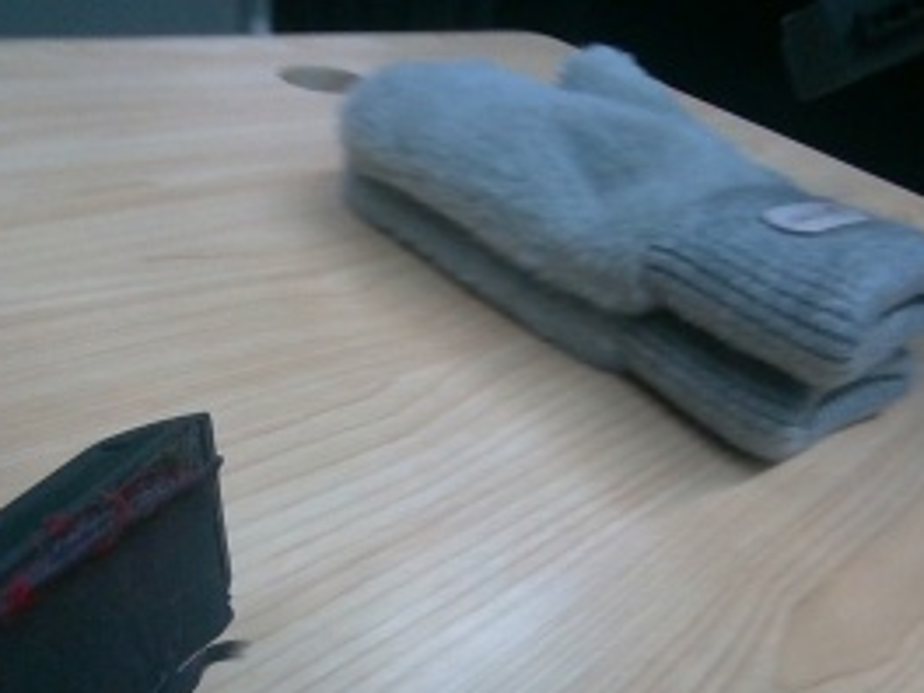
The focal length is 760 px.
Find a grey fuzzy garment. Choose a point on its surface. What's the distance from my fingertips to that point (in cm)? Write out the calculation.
Where the fingertips would meet: at (594, 463), depth ~ 11.2 cm
Grey fuzzy garment: at (565, 190), depth ~ 23.3 cm
Ahead = object depth - fingertip depth = 23.3 - 11.2 = 12.1 cm
Right of the fingertips ~ 0.3 cm
Down from the fingertips ~ -7.7 cm
Distance = sqrt(ahead**2 + right**2 + down**2) = sqrt(12.1**2 + 0.3**2 + (-7.7)**2) = 14.3 cm
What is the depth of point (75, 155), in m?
0.303
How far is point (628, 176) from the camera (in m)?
0.233
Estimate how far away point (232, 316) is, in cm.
23.2
